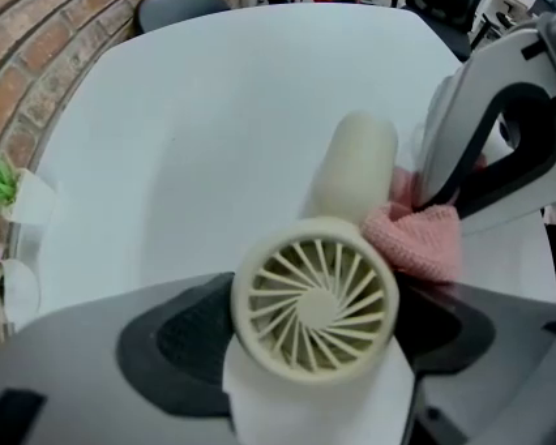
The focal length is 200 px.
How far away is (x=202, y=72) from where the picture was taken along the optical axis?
168 mm

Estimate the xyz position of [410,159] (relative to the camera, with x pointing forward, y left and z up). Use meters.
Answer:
(0.121, -0.099, 0.044)

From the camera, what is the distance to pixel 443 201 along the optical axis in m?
0.079

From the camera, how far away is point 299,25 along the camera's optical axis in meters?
0.169

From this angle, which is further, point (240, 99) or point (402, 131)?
point (240, 99)

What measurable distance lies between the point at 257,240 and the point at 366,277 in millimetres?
73

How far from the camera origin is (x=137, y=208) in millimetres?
143

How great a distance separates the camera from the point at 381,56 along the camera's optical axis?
0.471ft

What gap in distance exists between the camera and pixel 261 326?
76 mm

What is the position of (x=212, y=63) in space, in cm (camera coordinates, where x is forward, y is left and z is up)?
(17.0, 8.1, 17.0)

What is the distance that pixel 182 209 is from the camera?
0.453 ft

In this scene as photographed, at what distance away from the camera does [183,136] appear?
0.152 metres

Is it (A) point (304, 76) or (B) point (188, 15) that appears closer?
(A) point (304, 76)

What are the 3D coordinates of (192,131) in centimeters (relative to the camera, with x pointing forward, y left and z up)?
(15.2, 7.5, 7.4)

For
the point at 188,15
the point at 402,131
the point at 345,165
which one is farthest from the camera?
the point at 188,15

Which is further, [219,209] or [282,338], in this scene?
[219,209]

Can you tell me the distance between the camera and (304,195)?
128mm

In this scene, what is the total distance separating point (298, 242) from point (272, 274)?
0.053 feet

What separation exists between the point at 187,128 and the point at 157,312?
151 millimetres

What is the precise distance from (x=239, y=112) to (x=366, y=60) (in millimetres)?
145

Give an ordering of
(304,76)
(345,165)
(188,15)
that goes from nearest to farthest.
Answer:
1. (345,165)
2. (304,76)
3. (188,15)

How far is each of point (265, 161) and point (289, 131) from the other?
0.103 ft

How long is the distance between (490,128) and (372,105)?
4.09 inches
